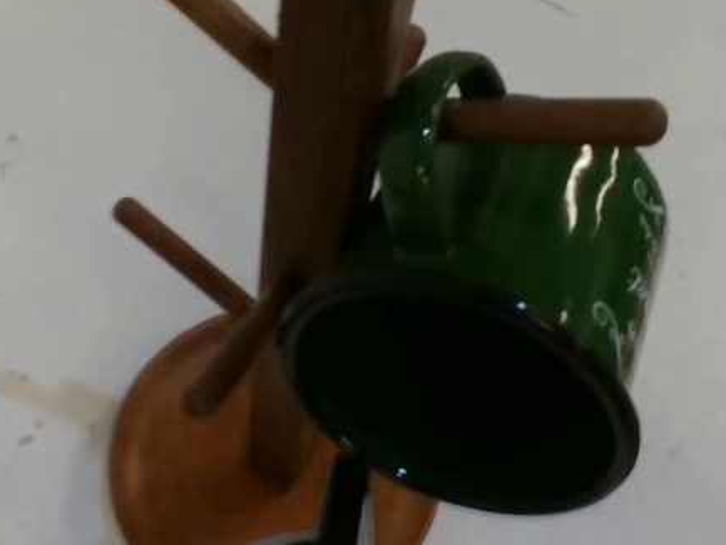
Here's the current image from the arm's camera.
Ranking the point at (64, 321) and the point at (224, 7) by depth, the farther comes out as the point at (64, 321).
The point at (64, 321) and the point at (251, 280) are 3.6 inches apart.
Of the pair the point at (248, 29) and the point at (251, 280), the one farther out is the point at (251, 280).
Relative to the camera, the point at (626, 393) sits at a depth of 8.7 inches.
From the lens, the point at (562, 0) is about 24.6 inches away.
